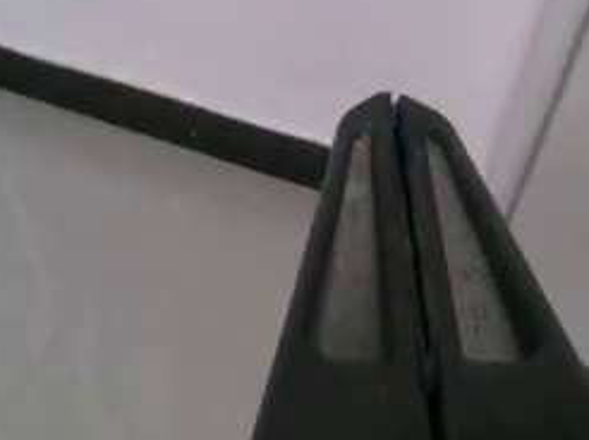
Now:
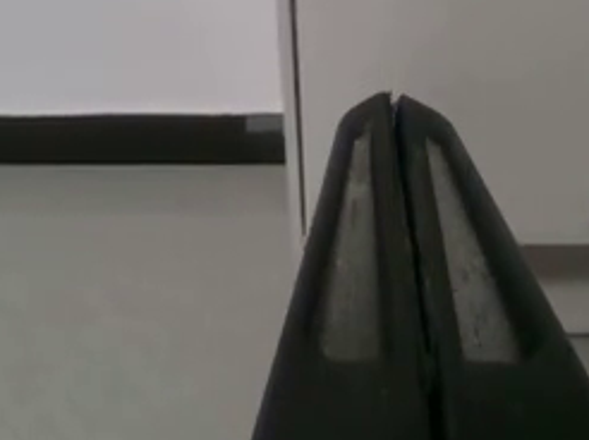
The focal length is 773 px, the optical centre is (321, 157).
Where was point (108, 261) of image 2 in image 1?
[277, 273]
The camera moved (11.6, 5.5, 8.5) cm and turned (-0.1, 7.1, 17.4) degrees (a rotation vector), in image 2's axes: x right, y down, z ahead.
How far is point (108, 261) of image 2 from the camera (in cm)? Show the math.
Match in image 1: (277, 273)
Lens distortion: small
Corrected for the turn = (277, 273) rotated by (0.1, -7.1, -17.4) degrees = (218, 296)
Disparity in x = 218 - 108 = 110 px
Pixels from centre = 218 - 321 = -103 px
Depth = (focal length * move right - pixels from centre * move ahead) / disparity = (773 * 11.6 - (-103) * 8.5) / 110 = (8966.8 - (-875.5)) / 110 = 9842.3 / 110 = 89.5 cm
